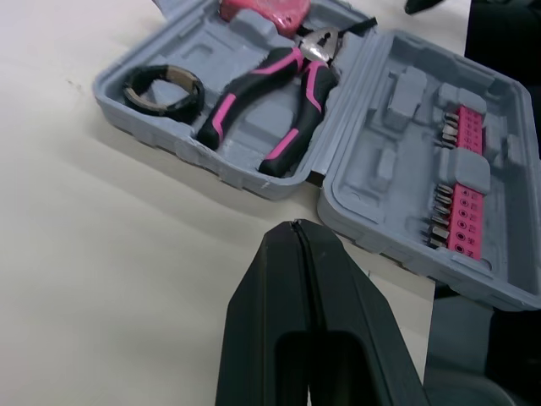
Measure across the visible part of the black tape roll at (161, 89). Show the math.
Real span ≈ 4.2 cm
Opposite edges: (124, 82), (203, 99)
Span in pixels = √((203 − 124)² + (99 − 82)²) = 81 px
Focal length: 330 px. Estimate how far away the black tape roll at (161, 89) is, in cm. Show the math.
Depth = focal length × real span ÷ span in pixels = 330 × 4.2 ÷ 81 = 17.1 cm
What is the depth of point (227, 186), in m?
0.175
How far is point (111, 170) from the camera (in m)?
0.166
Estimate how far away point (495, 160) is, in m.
0.214
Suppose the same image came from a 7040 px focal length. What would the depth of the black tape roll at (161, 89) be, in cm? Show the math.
Depth = focal length × real span ÷ span in pixels = 7040 × 4.2 ÷ 81 = 365.0 cm
